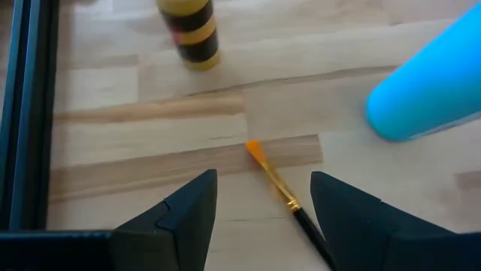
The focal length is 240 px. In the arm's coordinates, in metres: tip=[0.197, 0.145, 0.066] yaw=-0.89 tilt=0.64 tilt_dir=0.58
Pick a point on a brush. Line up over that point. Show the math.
Brush: pixel (282, 191)
Spot straight below the gripper: (250, 191)
Offset right in the image ≈ 0.023 m
Offset up in the image ≈ 0.000 m
Image right, in the arm's axes = (cos(yaw), sin(yaw)) = (cos(-0.89), sin(-0.89)) = (0.629, -0.777)
Image up, in the arm's axes = (-sin(yaw), cos(yaw)) = (0.777, 0.629)
Move = offset right × image right + offset up × image up = 0.023 × (0.629, -0.777) + 0.000 × (0.777, 0.629) = (0.014, -0.018) m
Goal = tip + move = (0.197, 0.145) + (0.014, -0.018) = (0.211, 0.127) m
Length of the move = √(0.014² + (-0.018)²) = 0.023 m
Lined up to begin with (within 0.02 m)? 0.023 ≥ 0.02, so no
